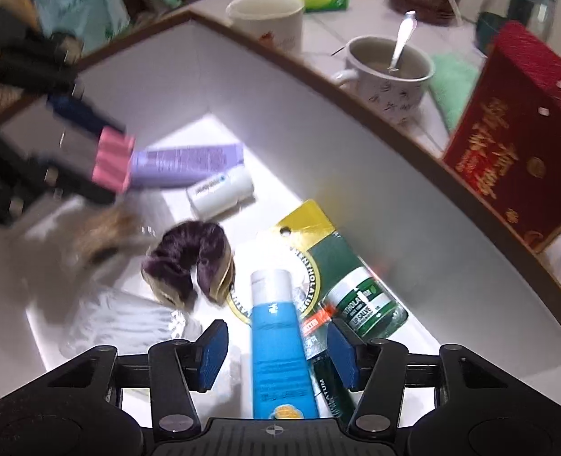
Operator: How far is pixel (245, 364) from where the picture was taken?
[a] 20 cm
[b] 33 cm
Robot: a
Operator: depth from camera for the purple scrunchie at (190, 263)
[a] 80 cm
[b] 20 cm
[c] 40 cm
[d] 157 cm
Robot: b
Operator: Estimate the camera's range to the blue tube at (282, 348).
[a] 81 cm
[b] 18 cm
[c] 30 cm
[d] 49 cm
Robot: b
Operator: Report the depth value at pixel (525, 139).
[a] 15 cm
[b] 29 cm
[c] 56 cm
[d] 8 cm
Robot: a
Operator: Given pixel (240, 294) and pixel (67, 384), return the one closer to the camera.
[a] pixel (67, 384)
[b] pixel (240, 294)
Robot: a
